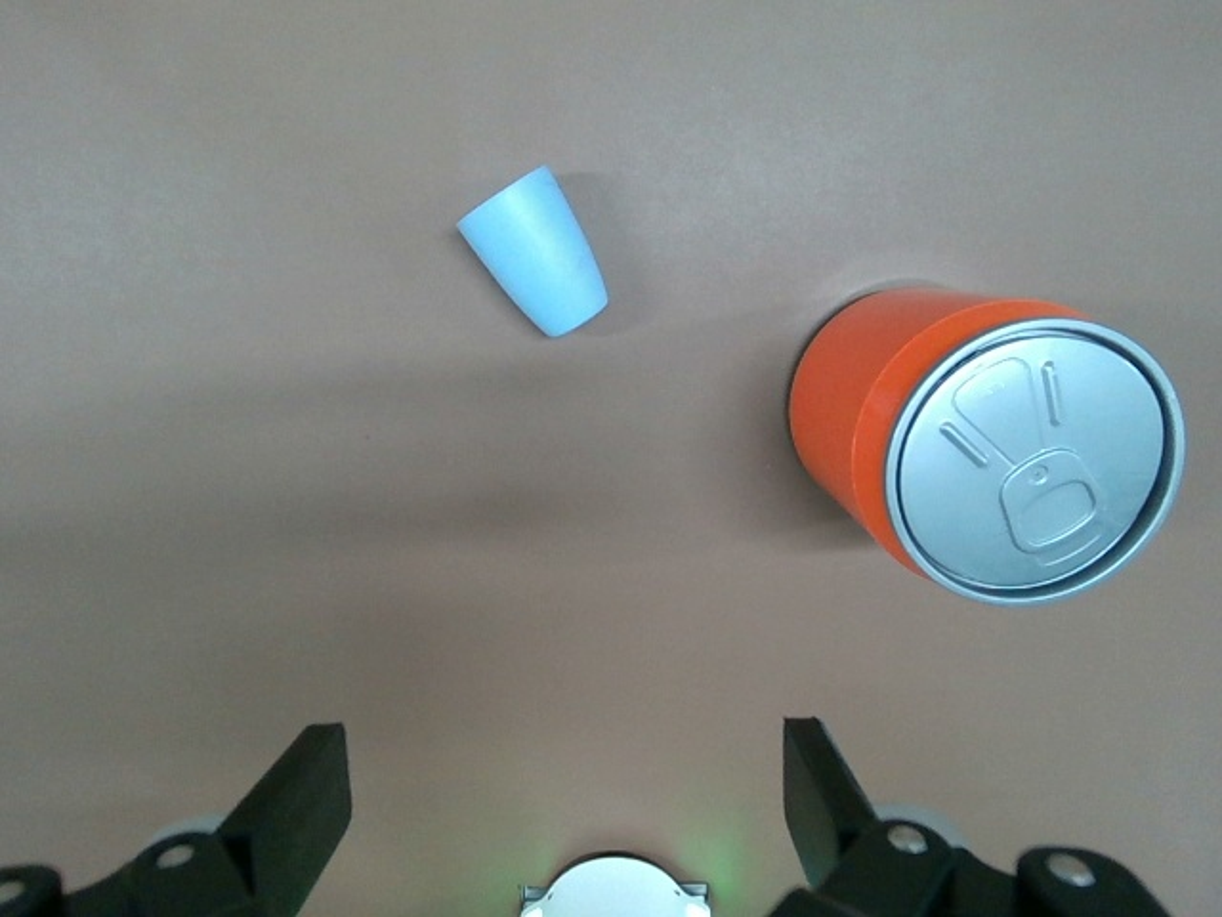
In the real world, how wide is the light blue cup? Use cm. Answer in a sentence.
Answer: It measures about 6.9 cm.
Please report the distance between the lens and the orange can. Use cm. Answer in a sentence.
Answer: It's 40.3 cm away.
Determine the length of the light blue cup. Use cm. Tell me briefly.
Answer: About 10.7 cm.
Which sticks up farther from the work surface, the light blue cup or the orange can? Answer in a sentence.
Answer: The orange can is taller.
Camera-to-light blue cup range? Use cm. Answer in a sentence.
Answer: I'd estimate 50.0 cm.
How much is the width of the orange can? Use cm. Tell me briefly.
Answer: 16.3 cm, roughly.
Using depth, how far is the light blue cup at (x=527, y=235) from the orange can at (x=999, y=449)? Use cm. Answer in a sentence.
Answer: My estimate is 32.2 cm.
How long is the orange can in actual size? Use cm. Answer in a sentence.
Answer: It's 24.6 cm long.
